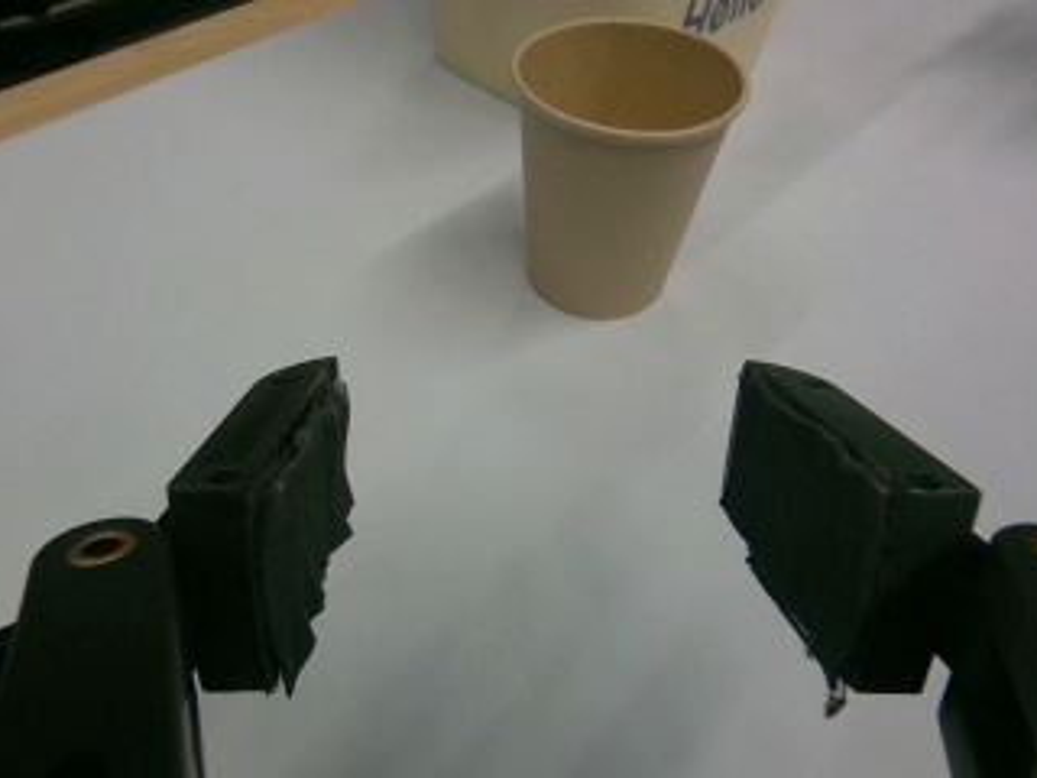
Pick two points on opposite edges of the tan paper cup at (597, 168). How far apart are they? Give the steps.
Real span ≈ 5.7 cm
Opposite edges: (523, 168), (708, 168)
Span in pixels = 708 − 523 = 185 px
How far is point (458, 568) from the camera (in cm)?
19.9
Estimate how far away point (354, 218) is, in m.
0.301
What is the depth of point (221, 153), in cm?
33.4
